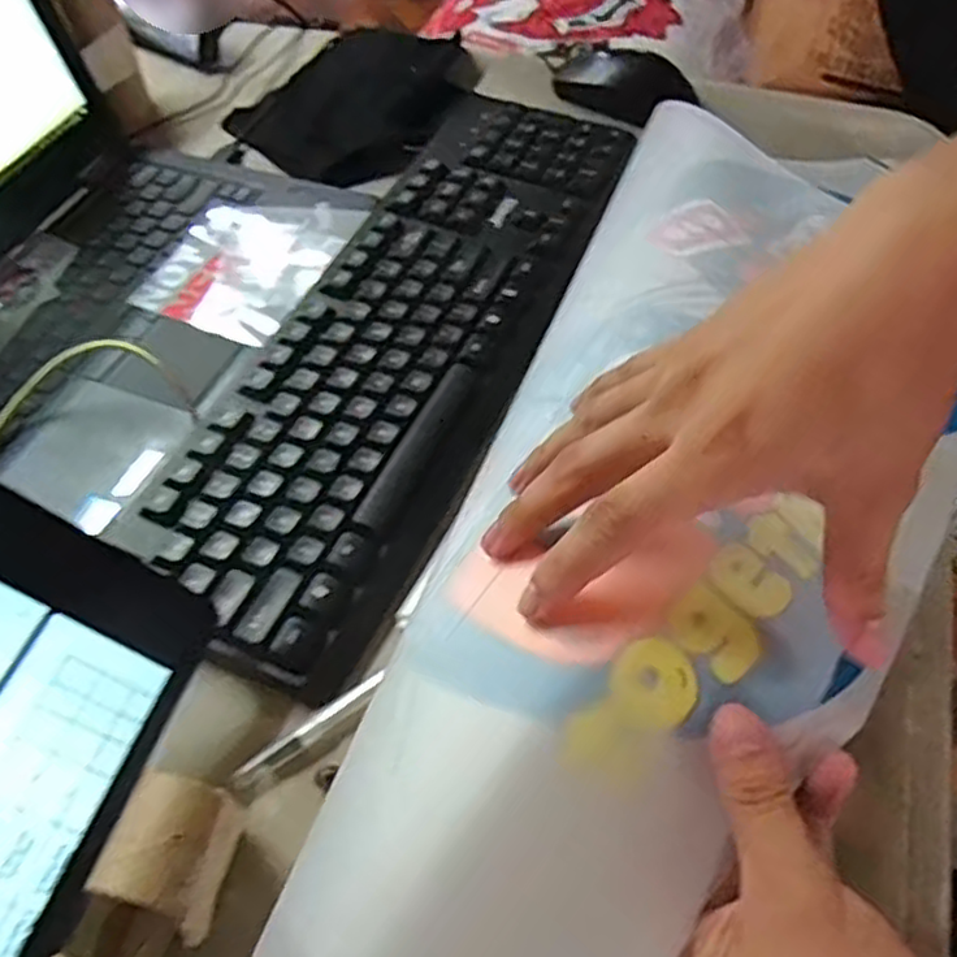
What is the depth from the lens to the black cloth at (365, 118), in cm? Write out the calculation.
Opposite edges: (277, 167), (458, 38)
Real size parallel to the image plane ≈ 17.3 cm
Apparent size = √((458 − 277)² + (167 − 38)²) = 222 px
Focal length ≈ 820 px
Depth = focal length × real size / apparent size = 820 × 17.3 / 222 = 63.9 cm
